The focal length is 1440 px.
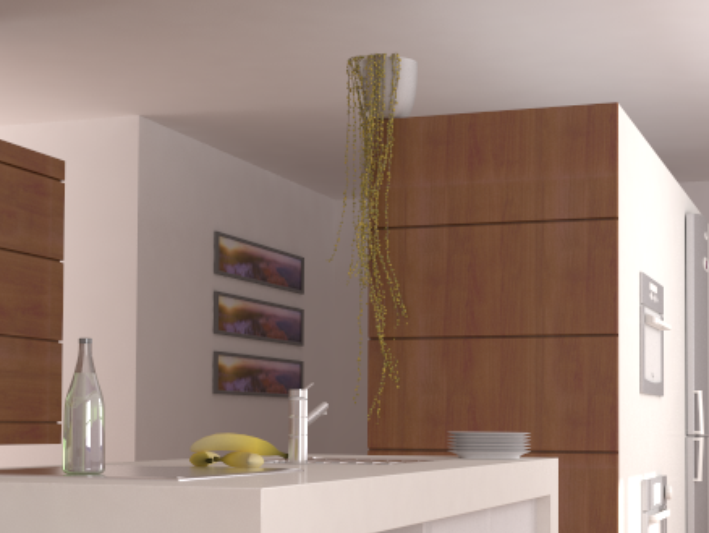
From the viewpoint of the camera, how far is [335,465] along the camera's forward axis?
3.16m

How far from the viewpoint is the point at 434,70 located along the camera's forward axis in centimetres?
661

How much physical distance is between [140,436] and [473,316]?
9.51ft

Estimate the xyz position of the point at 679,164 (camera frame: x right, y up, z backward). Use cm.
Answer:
(200, 62, -894)

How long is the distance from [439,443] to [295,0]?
178cm

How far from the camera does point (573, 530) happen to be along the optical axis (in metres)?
4.88

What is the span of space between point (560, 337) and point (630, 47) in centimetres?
177

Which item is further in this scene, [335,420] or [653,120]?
[335,420]

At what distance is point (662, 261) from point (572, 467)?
147cm

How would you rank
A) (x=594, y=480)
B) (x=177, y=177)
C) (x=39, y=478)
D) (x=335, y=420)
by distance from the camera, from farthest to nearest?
1. (x=335, y=420)
2. (x=177, y=177)
3. (x=594, y=480)
4. (x=39, y=478)

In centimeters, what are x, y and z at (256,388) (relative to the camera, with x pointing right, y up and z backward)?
(-61, -76, -889)

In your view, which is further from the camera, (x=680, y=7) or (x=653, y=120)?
(x=653, y=120)

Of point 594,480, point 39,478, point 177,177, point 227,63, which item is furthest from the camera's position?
point 177,177

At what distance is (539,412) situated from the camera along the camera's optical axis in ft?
16.3

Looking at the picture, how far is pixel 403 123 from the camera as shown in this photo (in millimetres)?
5245

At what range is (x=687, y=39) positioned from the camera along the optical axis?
20.0ft

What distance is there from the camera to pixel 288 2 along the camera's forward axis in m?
5.56

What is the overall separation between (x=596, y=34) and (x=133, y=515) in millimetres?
4331

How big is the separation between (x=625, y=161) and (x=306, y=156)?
378cm

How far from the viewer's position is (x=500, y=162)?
16.8 feet

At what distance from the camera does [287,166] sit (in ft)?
29.6

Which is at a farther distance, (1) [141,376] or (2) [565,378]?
(1) [141,376]

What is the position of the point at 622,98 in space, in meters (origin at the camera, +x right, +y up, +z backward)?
(1.31, 0.82, -7.15)
